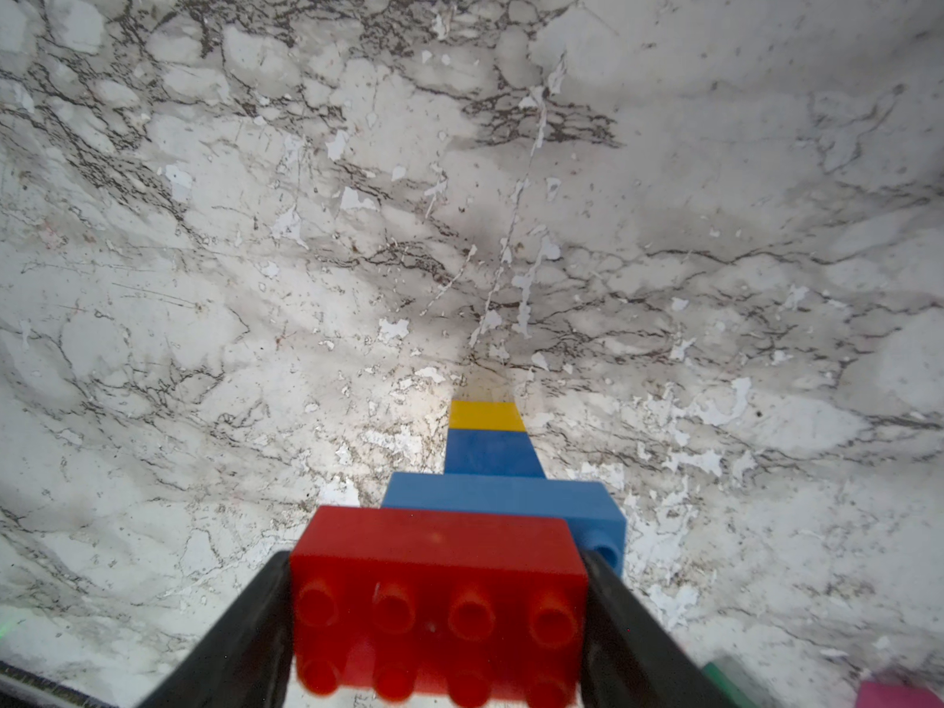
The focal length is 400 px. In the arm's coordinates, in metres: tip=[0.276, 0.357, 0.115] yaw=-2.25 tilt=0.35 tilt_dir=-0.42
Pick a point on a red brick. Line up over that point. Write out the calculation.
Red brick: at (437, 551)
Spot straight below the gripper: (426, 578)
Error right in the image ~ 0.003 m
Error up in the image ~ 0.015 m
Image right, in the arm's axes = (cos(yaw), sin(yaw)) = (cos(-2.25), sin(-2.25)) = (-0.628, -0.778)
Image up, in the arm's axes = (-sin(yaw), cos(yaw)) = (0.778, -0.628)
Move = error right * image right + error up * image up = 0.003 * (-0.628, -0.778) + 0.015 * (0.778, -0.628) = (0.010, -0.012) m
Target = tip + move = (0.276, 0.357) + (0.010, -0.012) = (0.286, 0.345) m
Distance to move = sqrt(0.010**2 + (-0.012)**2) = 0.016 m
Lined up before the move (within 0.02 m)? 0.016 < 0.02, so yes
